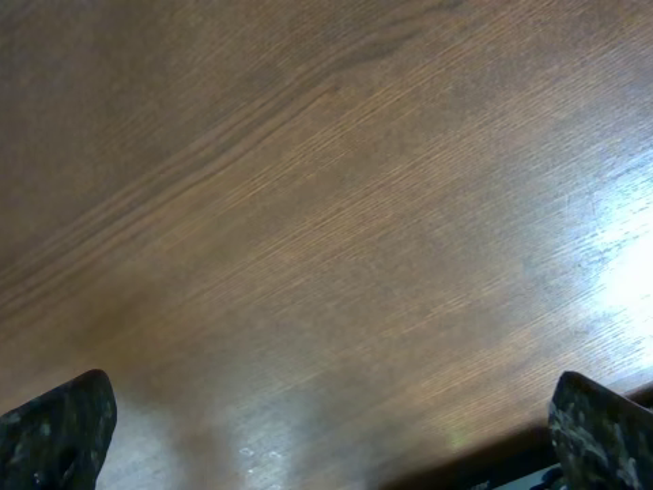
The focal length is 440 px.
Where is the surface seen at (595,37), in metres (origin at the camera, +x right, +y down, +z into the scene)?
(0.168, -0.130, 0.271)

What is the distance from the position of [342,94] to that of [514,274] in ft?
0.585

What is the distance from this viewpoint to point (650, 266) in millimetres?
304

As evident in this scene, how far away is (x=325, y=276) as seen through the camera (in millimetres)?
342

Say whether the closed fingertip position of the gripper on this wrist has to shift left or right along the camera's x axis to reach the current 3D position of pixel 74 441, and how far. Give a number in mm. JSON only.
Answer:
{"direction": "left", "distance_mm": 47}

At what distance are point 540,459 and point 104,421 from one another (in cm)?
34.7

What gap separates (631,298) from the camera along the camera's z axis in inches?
12.28

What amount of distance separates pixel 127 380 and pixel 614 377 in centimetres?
40.4

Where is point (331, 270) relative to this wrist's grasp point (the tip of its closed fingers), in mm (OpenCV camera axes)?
(3, -15, 245)

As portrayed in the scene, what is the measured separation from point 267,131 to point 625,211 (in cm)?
25.4

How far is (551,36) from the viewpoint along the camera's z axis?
27.5 cm

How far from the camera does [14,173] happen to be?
35.8cm

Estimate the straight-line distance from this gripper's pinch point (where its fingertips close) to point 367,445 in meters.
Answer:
0.318

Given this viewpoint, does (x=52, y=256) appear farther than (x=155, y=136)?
Yes

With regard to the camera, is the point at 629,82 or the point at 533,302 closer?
the point at 629,82

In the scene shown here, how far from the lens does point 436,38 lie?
0.936 ft

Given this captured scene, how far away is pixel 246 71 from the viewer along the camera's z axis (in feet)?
1.013

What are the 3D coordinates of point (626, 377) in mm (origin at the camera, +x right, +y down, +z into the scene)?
(227, 100, 329)

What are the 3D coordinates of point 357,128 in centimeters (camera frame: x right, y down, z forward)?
(2.1, -8.1, 30.8)

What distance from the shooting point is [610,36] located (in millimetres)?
270

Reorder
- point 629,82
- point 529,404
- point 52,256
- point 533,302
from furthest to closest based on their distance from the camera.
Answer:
1. point 52,256
2. point 529,404
3. point 533,302
4. point 629,82

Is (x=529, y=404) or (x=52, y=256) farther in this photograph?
(x=52, y=256)

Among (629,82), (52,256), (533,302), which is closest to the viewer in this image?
(629,82)

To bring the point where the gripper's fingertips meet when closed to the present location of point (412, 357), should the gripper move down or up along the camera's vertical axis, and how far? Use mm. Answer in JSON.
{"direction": "down", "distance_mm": 55}

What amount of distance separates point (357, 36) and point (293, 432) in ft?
1.052

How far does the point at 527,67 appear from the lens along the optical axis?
11.09 inches

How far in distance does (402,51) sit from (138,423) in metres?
0.389
